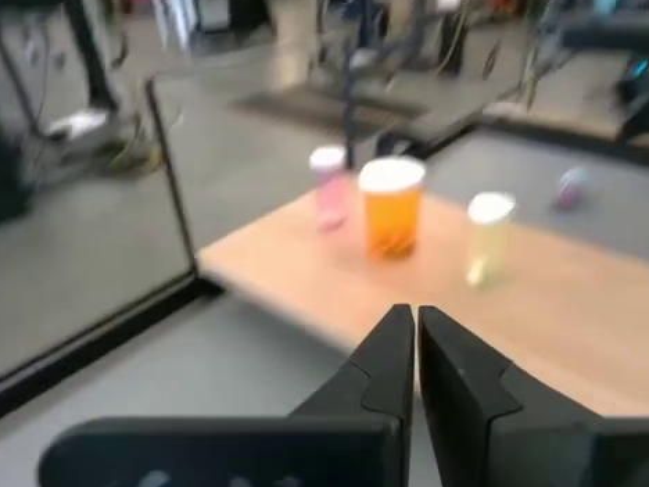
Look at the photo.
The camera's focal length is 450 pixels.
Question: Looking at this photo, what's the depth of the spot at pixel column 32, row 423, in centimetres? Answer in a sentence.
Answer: The spot at pixel column 32, row 423 has a depth from the camera of 30.2cm.

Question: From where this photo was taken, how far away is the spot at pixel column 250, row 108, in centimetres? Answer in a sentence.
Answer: The spot at pixel column 250, row 108 sits 350.7cm from the camera.

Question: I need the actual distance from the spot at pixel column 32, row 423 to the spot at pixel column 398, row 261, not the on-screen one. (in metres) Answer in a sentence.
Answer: The distance from the spot at pixel column 32, row 423 to the spot at pixel column 398, row 261 is 0.262m.

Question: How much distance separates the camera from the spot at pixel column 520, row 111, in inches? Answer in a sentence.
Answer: The camera sees the spot at pixel column 520, row 111 at a depth of 29.0in.

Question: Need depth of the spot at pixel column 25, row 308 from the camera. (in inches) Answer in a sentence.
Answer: Relative to the camera, the spot at pixel column 25, row 308 sits at a depth of 68.7in.

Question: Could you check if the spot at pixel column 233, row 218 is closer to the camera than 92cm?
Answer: Nope.

